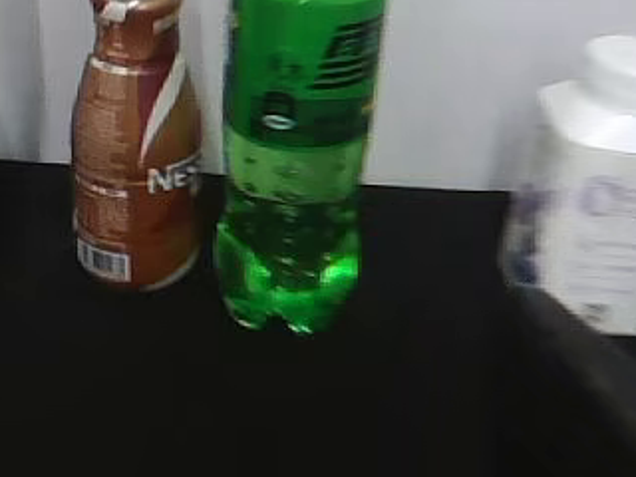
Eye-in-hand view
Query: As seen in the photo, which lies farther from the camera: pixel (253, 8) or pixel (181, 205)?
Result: pixel (181, 205)
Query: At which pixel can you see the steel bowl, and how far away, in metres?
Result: Not in view
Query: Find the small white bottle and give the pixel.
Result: (599, 207)
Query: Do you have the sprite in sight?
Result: Yes
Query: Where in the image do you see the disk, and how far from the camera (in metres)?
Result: Disk not found
